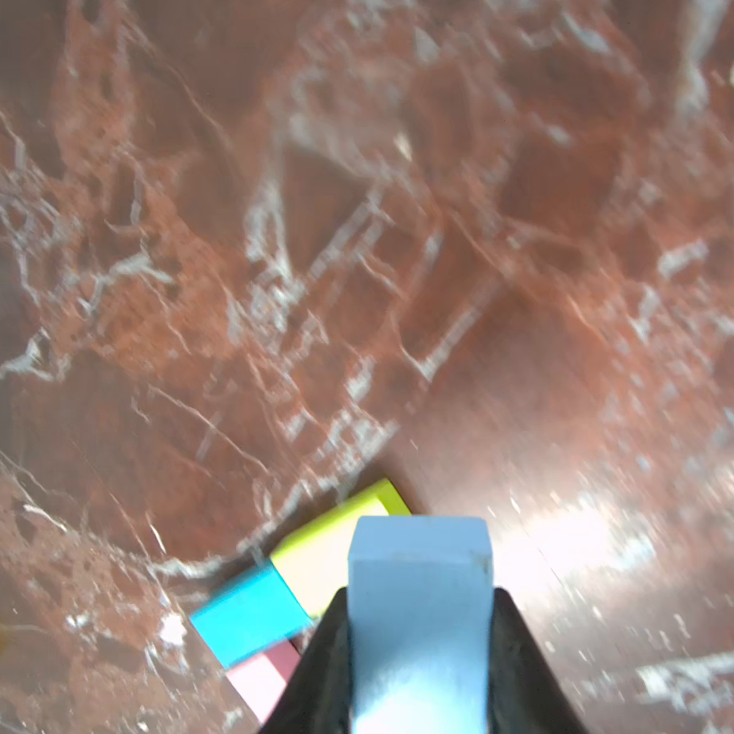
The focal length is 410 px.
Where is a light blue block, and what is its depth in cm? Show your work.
Pixel: (421, 561)
Opposite edges: (350, 625), (490, 625)
Apparent span = 490 - 350 = 140 px
True span ≈ 2.8 cm
Distance from the camera = focal length * true span / apparent span = 410 * 2.8 / 140 = 8.2 cm
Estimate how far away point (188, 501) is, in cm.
20.1
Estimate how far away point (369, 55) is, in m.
0.14
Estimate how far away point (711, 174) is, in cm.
12.8
